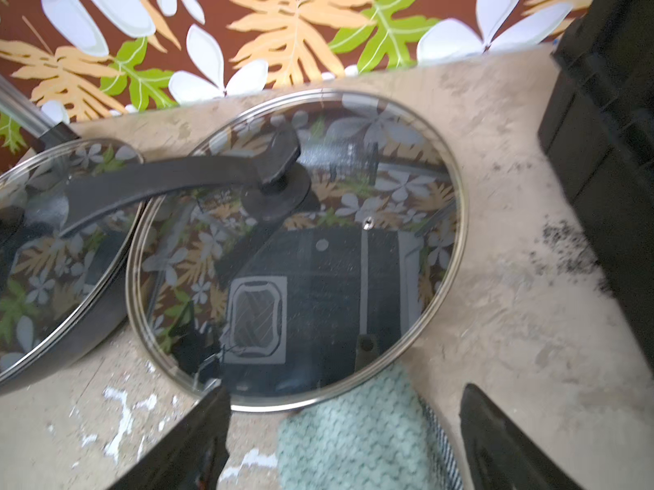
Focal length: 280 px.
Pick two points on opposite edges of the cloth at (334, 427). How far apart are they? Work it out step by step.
Physical span ≈ 12.3 cm
Endpoints: (278, 427), (428, 427)
Span in pixels = 428 − 278 = 150 px
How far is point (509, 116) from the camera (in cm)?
37.2
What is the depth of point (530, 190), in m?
0.31
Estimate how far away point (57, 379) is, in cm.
31.6
